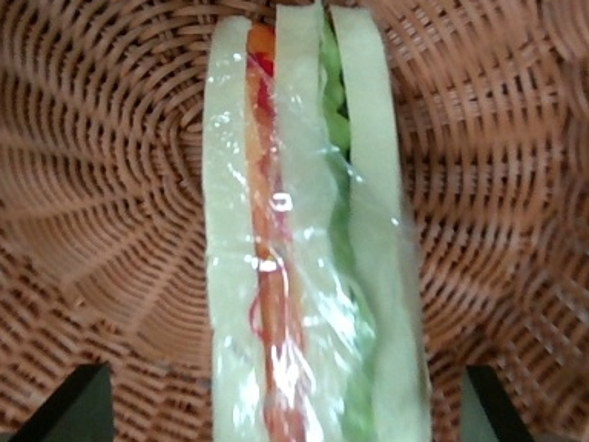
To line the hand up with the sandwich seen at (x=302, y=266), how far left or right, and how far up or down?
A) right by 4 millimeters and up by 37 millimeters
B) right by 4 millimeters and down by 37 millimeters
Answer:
A) right by 4 millimeters and up by 37 millimeters
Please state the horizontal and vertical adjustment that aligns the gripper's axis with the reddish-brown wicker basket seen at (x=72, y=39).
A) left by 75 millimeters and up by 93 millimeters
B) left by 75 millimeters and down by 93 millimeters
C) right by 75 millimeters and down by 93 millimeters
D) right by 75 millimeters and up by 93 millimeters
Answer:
A) left by 75 millimeters and up by 93 millimeters
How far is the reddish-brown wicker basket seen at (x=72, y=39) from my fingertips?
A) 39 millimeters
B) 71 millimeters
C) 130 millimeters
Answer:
C) 130 millimeters
